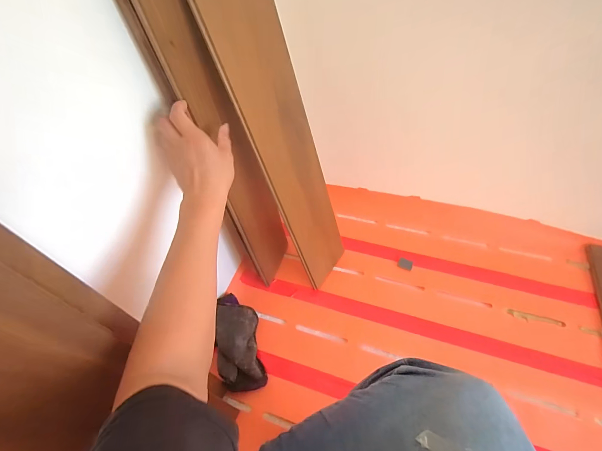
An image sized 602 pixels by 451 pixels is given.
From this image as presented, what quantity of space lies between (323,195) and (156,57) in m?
0.447

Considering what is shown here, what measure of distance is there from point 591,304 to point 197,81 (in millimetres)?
1082

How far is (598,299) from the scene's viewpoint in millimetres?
810

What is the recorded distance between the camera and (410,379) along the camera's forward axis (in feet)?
1.046

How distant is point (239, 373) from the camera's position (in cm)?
70.8

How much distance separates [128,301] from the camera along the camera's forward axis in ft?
1.665

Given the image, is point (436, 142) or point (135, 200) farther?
point (436, 142)

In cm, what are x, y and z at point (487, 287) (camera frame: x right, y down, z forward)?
(49.3, 16.5, 80.5)

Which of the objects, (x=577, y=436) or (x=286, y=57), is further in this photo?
(x=577, y=436)

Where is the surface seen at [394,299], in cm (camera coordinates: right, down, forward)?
(26.4, 20.7, 85.8)

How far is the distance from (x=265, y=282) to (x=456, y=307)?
526mm

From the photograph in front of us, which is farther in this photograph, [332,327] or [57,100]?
[332,327]

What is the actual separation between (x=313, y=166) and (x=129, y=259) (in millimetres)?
411

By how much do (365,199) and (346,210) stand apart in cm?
7.5

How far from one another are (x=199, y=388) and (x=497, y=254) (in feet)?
3.082

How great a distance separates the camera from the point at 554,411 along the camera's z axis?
661 mm

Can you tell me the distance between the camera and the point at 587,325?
2.515 ft

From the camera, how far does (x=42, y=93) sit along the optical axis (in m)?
0.408

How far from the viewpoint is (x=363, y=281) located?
2.893ft

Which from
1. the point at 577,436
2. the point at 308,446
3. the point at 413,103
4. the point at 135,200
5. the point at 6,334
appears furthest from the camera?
the point at 413,103

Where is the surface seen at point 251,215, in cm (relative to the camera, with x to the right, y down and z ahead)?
(-11.5, -2.4, 70.4)

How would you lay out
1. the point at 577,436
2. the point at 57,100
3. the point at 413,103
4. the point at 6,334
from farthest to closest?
the point at 413,103
the point at 577,436
the point at 57,100
the point at 6,334

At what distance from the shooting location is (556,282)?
90.3cm
